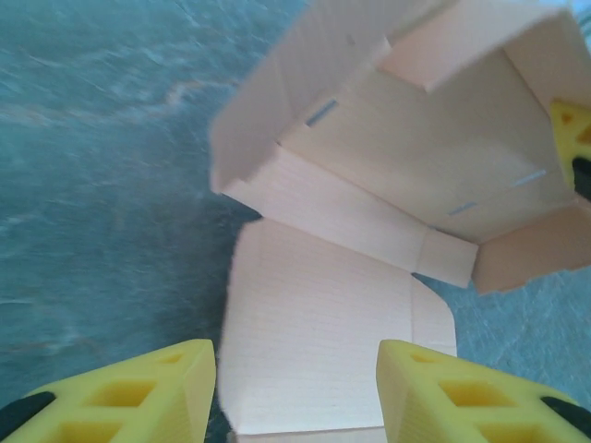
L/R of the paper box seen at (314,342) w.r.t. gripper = Right
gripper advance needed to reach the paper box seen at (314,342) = 8.3 cm
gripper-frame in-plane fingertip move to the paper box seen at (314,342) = Right: 1.1 cm, down: 7.6 cm
